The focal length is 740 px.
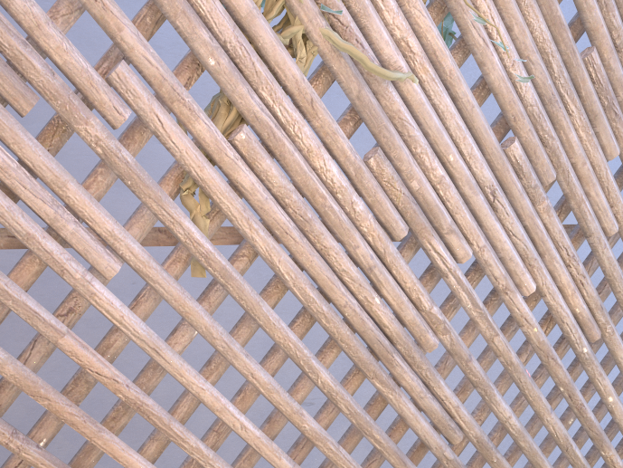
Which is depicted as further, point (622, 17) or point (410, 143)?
point (622, 17)

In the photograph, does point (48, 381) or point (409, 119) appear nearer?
point (409, 119)

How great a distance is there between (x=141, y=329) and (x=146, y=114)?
0.93 ft

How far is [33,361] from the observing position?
1.10 metres

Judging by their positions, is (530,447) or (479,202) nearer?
(479,202)

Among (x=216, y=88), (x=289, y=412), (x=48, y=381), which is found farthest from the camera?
(x=216, y=88)

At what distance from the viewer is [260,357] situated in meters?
2.76

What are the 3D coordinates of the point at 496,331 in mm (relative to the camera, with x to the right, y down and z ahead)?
(365, 182, 1502)

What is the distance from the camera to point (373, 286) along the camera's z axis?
1.37 metres

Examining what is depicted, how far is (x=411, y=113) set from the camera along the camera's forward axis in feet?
4.60

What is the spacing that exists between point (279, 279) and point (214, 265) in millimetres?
161

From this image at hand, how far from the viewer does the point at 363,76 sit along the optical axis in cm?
134

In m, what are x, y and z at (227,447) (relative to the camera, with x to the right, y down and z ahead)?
(-0.32, 0.75, 2.71)

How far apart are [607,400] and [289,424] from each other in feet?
4.54

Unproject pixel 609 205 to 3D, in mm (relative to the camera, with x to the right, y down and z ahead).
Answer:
(616, -51, 1669)

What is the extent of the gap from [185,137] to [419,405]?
0.63 meters

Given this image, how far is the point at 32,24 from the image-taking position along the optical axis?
3.51 feet

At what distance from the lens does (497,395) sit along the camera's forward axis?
1.52 meters

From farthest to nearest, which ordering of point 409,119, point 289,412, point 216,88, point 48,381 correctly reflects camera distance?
1. point 216,88
2. point 48,381
3. point 409,119
4. point 289,412

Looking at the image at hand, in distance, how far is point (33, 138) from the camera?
1.07 metres

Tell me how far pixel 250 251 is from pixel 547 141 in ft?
2.05

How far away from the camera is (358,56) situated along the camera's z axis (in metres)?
1.29

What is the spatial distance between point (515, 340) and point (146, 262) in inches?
95.7
